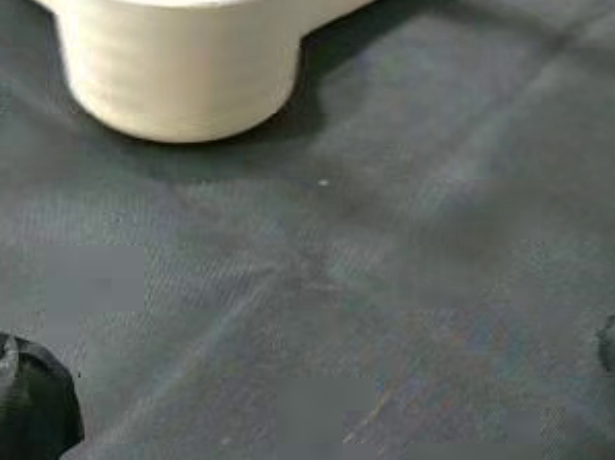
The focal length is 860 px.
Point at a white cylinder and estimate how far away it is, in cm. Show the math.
Position in the image: (182, 1)
Edges: (59, 11), (301, 33)
Apparent span = √((301 - 59)² + (33 - 11)²) = 243 px
Physical span ≈ 5.3 cm
Distance from the camera = focal length × physical span / apparent span = 860 × 5.3 / 243 = 18.8 cm
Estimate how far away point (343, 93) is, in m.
0.21
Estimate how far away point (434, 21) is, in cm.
24.0
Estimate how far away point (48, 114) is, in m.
0.20
